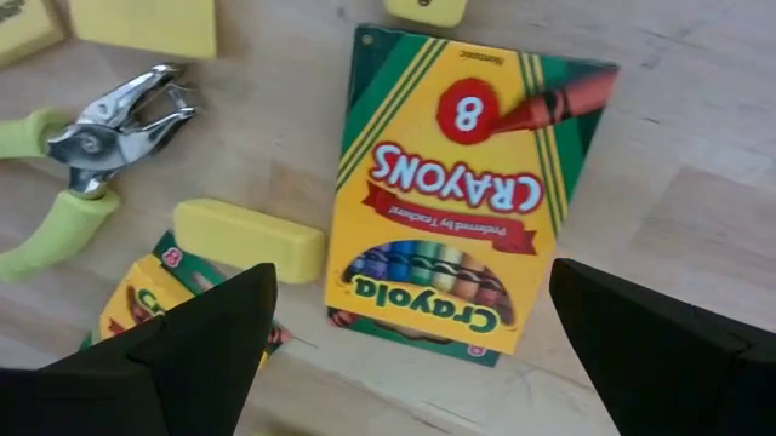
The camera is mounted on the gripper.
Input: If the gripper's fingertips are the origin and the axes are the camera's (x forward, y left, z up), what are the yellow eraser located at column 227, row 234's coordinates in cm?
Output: (3.9, 7.0, 1.1)
